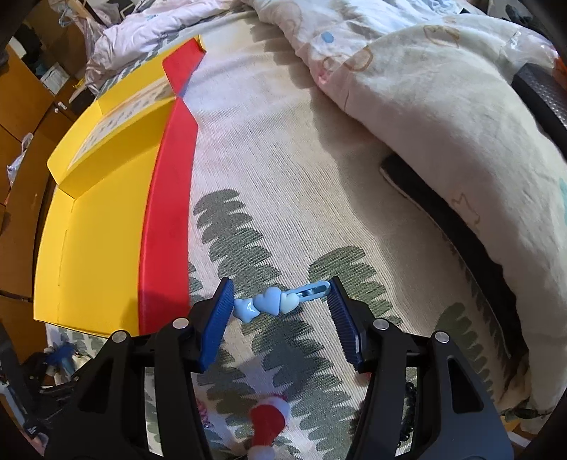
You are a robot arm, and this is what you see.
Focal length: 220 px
<question>Now determine: the point at (x=424, y=155) or the point at (x=381, y=287), which is farther from the camera? Reply in plain English.</question>
<answer>The point at (x=381, y=287) lies farther out.</answer>
<question>What's the straight distance from the point at (x=424, y=155) over to the point at (x=232, y=260)? Reply in plain English.</question>
<answer>roughly 0.169 m</answer>
<question>Judging by depth only, is the point at (x=197, y=90) nearer to the viewer than the point at (x=293, y=400)?</question>
<answer>no</answer>
<question>Where along the depth axis is the point at (x=270, y=298), counting from the camera? Reply in plain English.</question>
<answer>That's 0.111 m.</answer>
<question>For this image, is the point at (x=337, y=97) less than 0.08 m away from the camera?</question>
<answer>no</answer>
